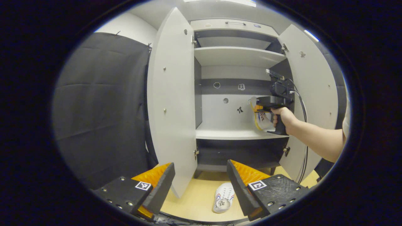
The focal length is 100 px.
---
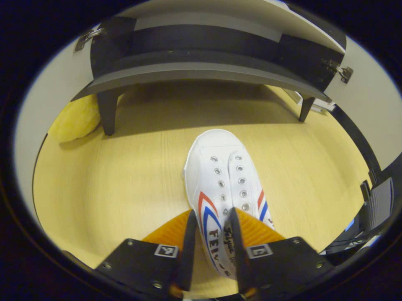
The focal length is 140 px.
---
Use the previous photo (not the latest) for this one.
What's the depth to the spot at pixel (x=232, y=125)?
586 millimeters
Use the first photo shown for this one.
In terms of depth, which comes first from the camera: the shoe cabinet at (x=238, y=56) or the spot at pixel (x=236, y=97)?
The shoe cabinet at (x=238, y=56)
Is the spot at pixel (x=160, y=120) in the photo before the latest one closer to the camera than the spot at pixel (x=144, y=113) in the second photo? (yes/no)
Yes
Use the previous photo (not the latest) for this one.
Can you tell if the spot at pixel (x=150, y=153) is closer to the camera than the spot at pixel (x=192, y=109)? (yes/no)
No
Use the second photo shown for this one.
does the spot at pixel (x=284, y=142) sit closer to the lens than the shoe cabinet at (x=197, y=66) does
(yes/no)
No
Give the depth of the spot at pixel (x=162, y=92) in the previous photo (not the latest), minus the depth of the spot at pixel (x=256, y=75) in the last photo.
48 millimeters
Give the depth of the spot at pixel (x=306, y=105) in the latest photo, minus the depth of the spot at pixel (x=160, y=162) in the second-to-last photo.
67 millimeters
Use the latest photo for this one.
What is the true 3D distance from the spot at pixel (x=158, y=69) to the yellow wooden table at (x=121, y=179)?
184 millimeters
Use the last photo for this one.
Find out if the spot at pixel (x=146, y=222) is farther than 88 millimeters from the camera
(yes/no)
Yes
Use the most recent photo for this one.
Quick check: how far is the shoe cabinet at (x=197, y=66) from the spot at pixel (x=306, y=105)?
302 millimeters
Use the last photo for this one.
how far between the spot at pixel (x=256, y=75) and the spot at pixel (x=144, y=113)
231 millimeters
